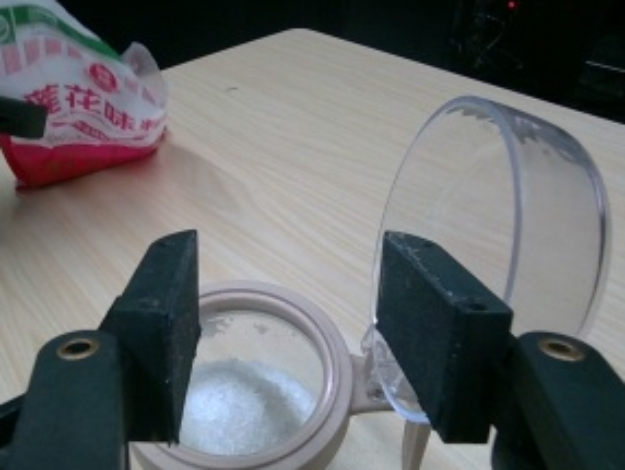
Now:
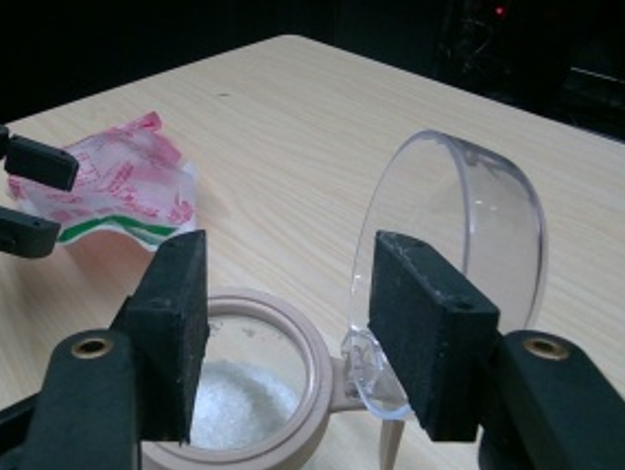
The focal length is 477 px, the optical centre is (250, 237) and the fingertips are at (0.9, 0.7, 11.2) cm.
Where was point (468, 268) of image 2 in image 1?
[521, 249]
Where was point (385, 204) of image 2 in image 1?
[408, 189]
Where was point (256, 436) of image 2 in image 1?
[270, 440]
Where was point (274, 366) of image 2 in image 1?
[288, 364]
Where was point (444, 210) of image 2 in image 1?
[485, 186]
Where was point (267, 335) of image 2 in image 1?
[281, 331]
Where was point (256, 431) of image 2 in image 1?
[270, 435]
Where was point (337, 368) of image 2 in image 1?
[358, 366]
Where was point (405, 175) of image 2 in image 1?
[433, 153]
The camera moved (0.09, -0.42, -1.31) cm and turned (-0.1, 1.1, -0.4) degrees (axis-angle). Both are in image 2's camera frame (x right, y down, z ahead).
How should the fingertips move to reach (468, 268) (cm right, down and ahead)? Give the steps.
Match in image 1: (521, 249)
Lens distortion: small
Corrected for the turn = (521, 249) rotated by (0.1, -1.1, 0.4) degrees = (509, 250)
Shift in x = 509 - 468 = 41 px
Pixels from centre = 509 - 250 = 259 px
Depth = (focal length · move right - pixels from centre · move ahead) / shift = (477 · 0.09 - 259 · (-1.31)) / 41 = (42.93 - (-339.29)) / 41 = 382.22 / 41 = 9.3 cm
Right of the camera = (x - centre x) · depth / focal length = (468 - 250) · 9.3 / 477 = 4.3 cm
Down from the camera = (y - centre y) · depth / focal length = (268 - 237) · 9.3 / 477 = 0.6 cm
From the fingertips = (right, down, depth) - fingertips = (4.3, 0.6, 9.3) - (0.9, 0.7, 11.2) = (3.4, -0.1, -1.9) cm
Between the fingers? maybe
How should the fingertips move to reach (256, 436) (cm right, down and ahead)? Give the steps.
Match in image 1: (270, 440)
Lens distortion: small
Corrected for the turn = (270, 440) rotated by (0.1, -1.1, 0.4) degrees = (259, 439)
Shift in x = 259 - 256 = 3 px, too small to triangulate
Depth by eye ≈ 16.1 cm
Right of the camera = (x - centre x) · depth / focal length = (256 - 250) · 16.1 / 477 = 0.2 cm
Down from the camera = (y - centre y) · depth / focal length = (436 - 237) · 16.1 / 477 = 6.7 cm
From the fingertips = (right, down, depth) - fingertips = (0.2, 6.7, 16.1) - (0.9, 0.7, 11.2) = (-0.7, 6.0, 4.9) cm
Between the fingers? no
